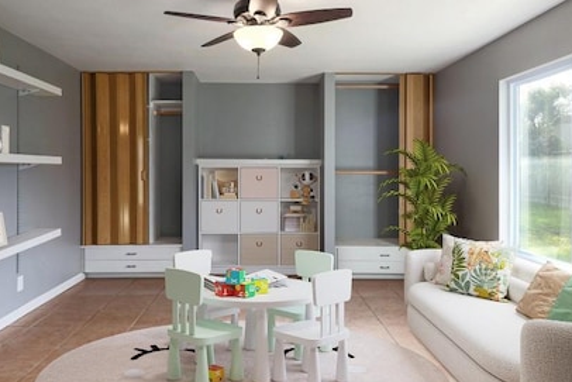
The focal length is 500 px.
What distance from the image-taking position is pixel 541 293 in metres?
3.28

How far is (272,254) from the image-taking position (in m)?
6.15

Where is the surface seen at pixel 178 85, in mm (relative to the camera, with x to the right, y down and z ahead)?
(-1446, -1411, 6502)

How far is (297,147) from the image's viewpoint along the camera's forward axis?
21.8 ft

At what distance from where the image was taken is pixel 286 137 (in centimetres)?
661

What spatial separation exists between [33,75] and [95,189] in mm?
1690

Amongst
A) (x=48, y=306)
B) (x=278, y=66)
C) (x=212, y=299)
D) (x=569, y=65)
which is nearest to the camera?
(x=212, y=299)

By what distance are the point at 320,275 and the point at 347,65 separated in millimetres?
3365

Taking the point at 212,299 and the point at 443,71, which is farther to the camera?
the point at 443,71

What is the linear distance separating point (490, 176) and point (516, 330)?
6.75 ft

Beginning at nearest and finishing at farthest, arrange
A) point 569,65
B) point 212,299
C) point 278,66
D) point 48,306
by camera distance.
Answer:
point 212,299
point 569,65
point 48,306
point 278,66

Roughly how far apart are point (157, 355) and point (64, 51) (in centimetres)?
317

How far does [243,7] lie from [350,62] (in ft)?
8.33

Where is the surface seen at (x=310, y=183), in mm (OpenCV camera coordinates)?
(300, -91, 6381)

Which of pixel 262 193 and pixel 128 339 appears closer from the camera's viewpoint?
pixel 128 339

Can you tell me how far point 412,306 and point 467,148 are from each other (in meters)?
1.97

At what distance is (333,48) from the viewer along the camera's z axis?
4.81 metres

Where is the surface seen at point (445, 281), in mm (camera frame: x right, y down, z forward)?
(1272, 724, 4122)

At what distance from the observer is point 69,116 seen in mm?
5410

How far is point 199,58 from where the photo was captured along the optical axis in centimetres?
518

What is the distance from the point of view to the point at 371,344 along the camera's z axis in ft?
12.6

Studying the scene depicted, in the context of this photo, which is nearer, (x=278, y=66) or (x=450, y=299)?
(x=450, y=299)

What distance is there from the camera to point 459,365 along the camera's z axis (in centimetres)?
317
